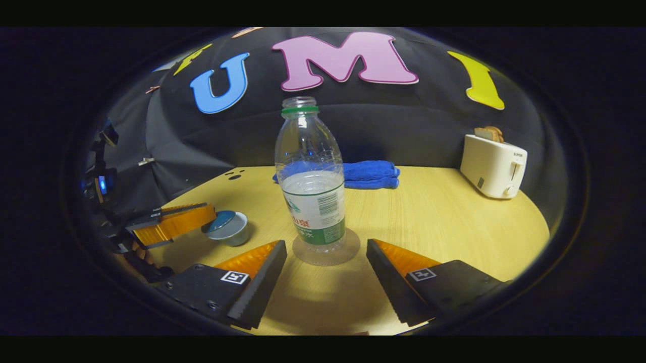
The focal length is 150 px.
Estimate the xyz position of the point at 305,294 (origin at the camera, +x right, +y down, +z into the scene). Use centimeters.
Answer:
(-2.1, 13.2, 13.5)

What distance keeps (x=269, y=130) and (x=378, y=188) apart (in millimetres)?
453

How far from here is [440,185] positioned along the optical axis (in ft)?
1.057

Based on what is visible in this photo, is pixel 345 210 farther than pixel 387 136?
No

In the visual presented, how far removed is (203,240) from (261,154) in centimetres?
48.8

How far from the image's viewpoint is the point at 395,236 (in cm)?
20.7

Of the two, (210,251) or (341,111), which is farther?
(341,111)

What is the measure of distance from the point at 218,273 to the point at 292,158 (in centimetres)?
11.5

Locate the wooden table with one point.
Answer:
(454, 222)

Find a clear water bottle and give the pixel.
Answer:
(313, 201)

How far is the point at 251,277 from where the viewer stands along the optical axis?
76mm

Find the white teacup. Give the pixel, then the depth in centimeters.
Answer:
[234,234], 19.2 centimeters

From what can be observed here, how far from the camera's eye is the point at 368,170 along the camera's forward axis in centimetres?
39.3

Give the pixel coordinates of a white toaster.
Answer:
(493, 165)

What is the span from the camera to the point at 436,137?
36.3cm

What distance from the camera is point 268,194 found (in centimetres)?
39.2

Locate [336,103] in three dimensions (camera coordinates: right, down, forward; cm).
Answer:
(4.0, -30.6, 37.8)

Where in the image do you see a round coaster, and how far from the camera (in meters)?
(348,247), 0.201 meters

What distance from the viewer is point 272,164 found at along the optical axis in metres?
0.645

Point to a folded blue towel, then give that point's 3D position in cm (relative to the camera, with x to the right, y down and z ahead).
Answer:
[371, 174], at (12.4, -5.7, 38.0)

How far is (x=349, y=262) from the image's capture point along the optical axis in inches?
6.93

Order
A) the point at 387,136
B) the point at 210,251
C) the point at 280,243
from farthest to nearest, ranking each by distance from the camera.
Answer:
the point at 387,136 → the point at 210,251 → the point at 280,243

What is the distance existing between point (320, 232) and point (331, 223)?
0.017 metres
